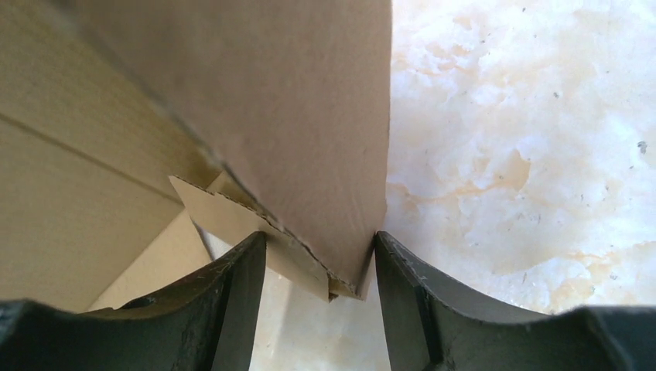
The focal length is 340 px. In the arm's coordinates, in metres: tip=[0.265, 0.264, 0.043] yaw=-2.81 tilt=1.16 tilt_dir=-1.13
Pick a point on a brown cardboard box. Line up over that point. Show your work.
Brown cardboard box: pixel (80, 133)
Spot straight below the gripper: (334, 241)
Gap right in the image: about -0.077 m
Gap up in the image: about 0.032 m
Image right, in the arm's axes = (cos(yaw), sin(yaw)) = (cos(-2.81), sin(-2.81)) = (-0.946, -0.326)
Image up, in the arm's axes = (-sin(yaw), cos(yaw)) = (0.326, -0.946)
Move = gap right * image right + gap up * image up = -0.077 * (-0.946, -0.326) + 0.032 * (0.326, -0.946) = (0.083, -0.005) m
New position = tip + move = (0.265, 0.264) + (0.083, -0.005) = (0.348, 0.259) m
Length of the move = sqrt(0.083^2 + (-0.005)^2) = 0.083 m
Lined up before the move (within 0.02 m)? 0.083 >= 0.02, so no
